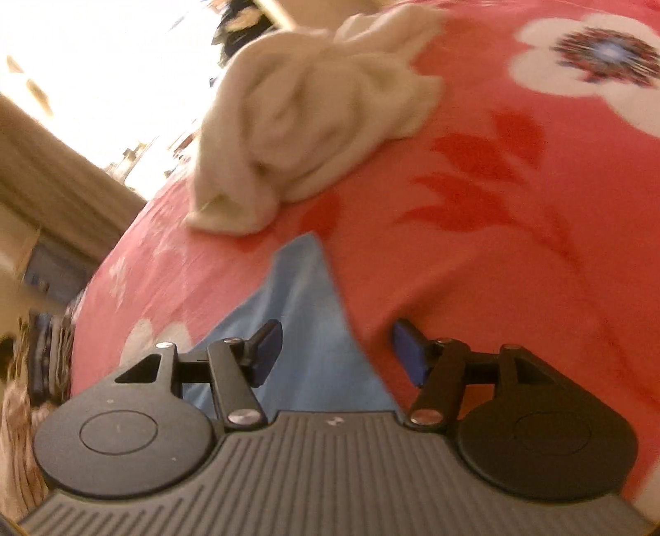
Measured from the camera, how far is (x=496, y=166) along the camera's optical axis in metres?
0.176

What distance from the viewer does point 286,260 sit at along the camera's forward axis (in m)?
0.233

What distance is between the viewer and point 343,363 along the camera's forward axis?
16.4 cm

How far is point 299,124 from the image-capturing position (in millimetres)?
241

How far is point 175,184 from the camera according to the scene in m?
0.507

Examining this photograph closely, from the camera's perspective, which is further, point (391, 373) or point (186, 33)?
point (186, 33)

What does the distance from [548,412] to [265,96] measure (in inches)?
10.58

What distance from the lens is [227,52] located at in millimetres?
1415

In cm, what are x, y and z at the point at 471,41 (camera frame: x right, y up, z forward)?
(15.7, 25.4, 26.7)

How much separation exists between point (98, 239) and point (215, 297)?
1.577 metres

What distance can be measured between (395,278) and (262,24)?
1.748 m

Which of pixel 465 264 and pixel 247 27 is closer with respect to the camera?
pixel 465 264

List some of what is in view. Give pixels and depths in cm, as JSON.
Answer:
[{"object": "crumpled cream garment", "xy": [313, 124], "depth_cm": 24.1}, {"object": "blanket", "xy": [515, 215], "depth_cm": 15.3}]

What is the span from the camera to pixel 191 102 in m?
2.139

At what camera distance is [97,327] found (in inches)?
17.52

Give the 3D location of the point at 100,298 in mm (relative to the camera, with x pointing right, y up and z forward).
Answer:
(-498, -83, 504)

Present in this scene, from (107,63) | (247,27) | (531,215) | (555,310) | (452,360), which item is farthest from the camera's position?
(107,63)

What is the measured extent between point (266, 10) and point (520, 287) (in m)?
1.679
